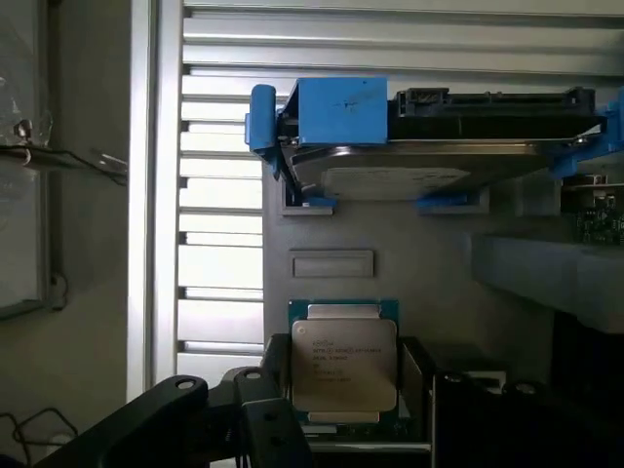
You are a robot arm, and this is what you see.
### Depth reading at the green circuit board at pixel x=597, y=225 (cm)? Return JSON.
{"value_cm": 22.2}

